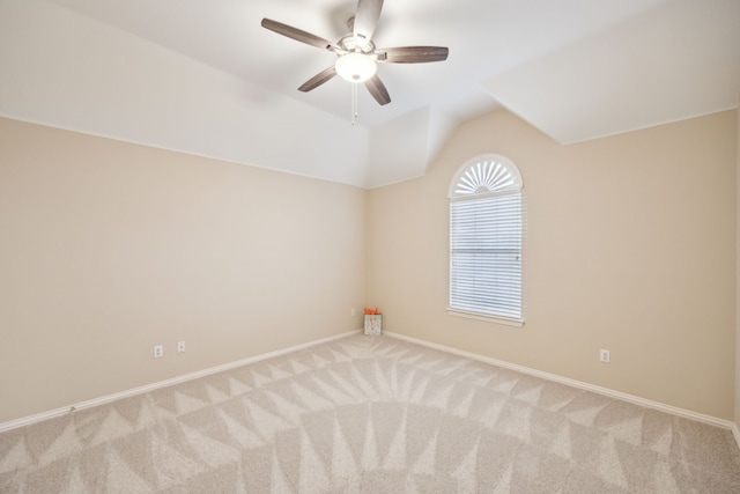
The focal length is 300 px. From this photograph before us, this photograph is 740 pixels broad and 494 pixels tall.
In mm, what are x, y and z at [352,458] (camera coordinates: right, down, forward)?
(-117, 1384, 1950)

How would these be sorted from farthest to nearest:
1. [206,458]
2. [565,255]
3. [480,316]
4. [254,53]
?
[480,316] → [565,255] → [254,53] → [206,458]

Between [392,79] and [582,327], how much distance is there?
3068 millimetres

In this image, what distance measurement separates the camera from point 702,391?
2.37m

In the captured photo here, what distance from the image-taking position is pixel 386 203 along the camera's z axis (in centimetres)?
480

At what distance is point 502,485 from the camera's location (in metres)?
1.74

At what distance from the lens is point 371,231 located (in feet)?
16.6

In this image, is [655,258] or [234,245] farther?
[234,245]

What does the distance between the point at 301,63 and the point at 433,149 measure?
2.00 meters

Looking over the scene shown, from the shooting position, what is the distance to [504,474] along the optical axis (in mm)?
1815

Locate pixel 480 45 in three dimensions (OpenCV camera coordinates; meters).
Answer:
(0.89, -1.62, 2.40)

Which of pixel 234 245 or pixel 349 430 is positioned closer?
pixel 349 430

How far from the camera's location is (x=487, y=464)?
1902mm

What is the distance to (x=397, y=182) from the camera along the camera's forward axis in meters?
4.64

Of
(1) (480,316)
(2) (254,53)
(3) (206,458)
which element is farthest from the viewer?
(1) (480,316)

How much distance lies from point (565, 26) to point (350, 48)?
5.15 feet

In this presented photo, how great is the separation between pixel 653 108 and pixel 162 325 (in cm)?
492

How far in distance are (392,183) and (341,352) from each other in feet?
8.59

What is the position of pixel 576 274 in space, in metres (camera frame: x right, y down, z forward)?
(2.07, 0.28, 2.99)

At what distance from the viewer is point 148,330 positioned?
2.96 metres

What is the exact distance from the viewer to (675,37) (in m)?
2.06

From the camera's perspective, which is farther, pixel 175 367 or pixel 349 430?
pixel 175 367

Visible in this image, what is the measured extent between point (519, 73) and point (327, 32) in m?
1.73
